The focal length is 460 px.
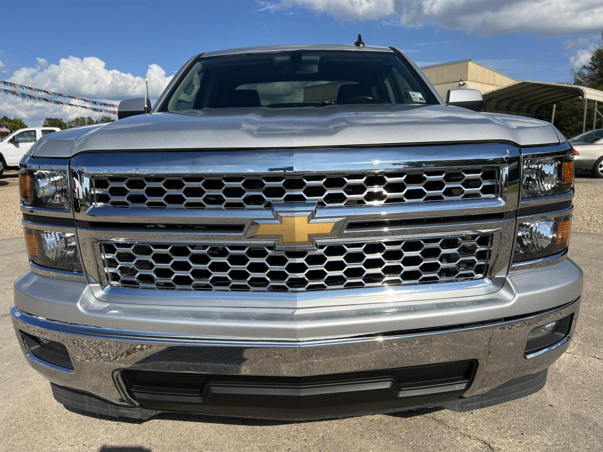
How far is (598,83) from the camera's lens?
4212 cm

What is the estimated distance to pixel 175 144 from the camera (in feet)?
5.29

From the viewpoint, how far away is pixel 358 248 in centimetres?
164

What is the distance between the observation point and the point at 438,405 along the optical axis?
1.76 m

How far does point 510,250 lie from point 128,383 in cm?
150

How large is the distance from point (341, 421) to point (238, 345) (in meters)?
0.95

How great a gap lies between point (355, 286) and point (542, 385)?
95 centimetres

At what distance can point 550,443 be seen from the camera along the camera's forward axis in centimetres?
202

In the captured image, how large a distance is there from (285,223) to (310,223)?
3.4 inches

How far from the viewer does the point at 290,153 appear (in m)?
1.56

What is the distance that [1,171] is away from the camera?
660 inches

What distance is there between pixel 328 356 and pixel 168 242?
2.28 feet

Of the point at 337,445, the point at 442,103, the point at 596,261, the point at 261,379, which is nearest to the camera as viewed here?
the point at 261,379

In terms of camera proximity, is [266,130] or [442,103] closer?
[266,130]

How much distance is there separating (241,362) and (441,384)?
74 cm

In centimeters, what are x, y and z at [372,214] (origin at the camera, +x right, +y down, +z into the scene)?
(25, -4, 158)

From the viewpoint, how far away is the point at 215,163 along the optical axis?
1.58 meters

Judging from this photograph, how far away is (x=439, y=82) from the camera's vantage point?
33594 millimetres

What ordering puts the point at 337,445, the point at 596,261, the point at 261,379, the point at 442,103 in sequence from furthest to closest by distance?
the point at 596,261
the point at 442,103
the point at 337,445
the point at 261,379

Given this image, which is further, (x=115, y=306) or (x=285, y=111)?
(x=285, y=111)

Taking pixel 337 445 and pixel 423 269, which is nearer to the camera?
pixel 423 269

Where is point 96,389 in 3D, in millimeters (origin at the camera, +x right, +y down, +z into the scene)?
(-768, 612, 1716)

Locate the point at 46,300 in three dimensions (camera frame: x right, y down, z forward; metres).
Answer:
(-0.95, 0.28, 1.70)
